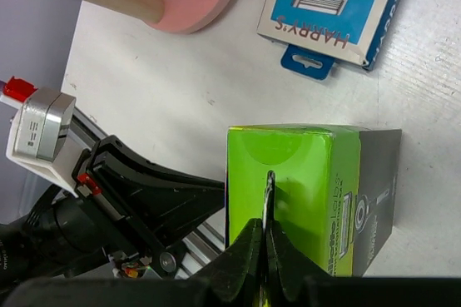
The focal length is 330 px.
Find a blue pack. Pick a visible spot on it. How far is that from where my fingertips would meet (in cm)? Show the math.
Where the fingertips would meet: at (258, 221), depth: about 14.9 cm
Blue pack: at (329, 21), depth: about 28.5 cm
Forward = object depth - fingertip depth = 28.5 - 14.9 = 13.6 cm
Right of the fingertips: about 6.0 cm
Down from the fingertips: about -15.8 cm
Straight-line distance = sqrt(forward^2 + right^2 + down^2) = sqrt(13.6^2 + 6.0^2 + (-15.8)^2) = 21.7 cm
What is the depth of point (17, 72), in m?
0.517
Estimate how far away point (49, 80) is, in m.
0.563
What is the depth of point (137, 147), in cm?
47.2
